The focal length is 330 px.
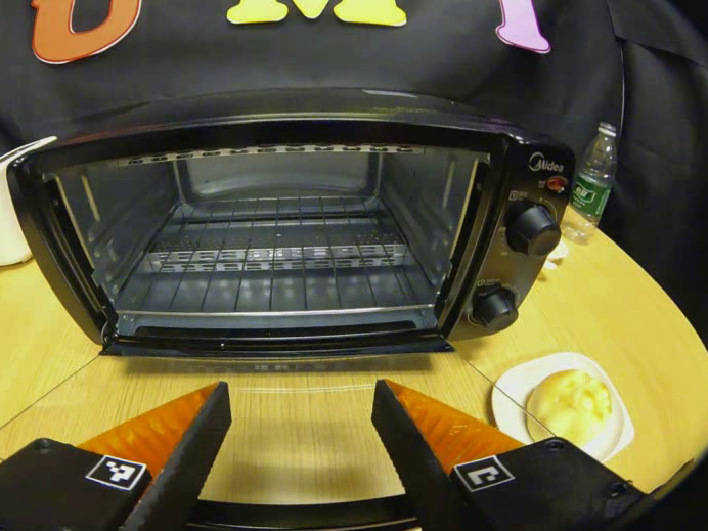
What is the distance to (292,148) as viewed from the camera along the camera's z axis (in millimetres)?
133

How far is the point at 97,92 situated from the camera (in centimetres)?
38.7

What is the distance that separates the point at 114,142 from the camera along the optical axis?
11.1cm

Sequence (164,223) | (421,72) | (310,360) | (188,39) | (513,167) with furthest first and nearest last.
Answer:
(421,72)
(188,39)
(164,223)
(310,360)
(513,167)

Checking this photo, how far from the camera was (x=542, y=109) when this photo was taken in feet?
1.925

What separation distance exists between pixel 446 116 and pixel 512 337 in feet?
0.731

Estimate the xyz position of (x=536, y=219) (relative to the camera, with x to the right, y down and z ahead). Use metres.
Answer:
(0.104, -0.028, 0.162)

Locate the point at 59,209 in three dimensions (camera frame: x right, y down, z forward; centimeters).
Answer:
(-17.1, -3.8, 13.1)

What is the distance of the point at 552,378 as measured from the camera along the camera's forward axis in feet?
0.711

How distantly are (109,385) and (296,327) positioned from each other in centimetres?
16.3

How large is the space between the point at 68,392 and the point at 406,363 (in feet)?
0.923

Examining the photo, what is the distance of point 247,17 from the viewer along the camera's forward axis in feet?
1.281

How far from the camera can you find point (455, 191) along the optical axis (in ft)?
0.619

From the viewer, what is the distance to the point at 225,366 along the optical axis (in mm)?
225

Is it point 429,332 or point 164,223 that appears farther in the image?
point 164,223

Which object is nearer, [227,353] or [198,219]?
[227,353]

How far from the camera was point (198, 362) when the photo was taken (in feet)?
0.734

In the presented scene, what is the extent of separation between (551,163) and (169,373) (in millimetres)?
303

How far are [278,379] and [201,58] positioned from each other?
0.587 m

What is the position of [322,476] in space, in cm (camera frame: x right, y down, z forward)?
(-1.4, 14.9, 16.4)

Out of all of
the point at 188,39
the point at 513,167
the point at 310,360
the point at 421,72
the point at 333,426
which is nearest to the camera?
the point at 513,167

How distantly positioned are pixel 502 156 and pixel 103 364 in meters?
0.327

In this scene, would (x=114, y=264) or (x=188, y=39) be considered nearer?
(x=114, y=264)
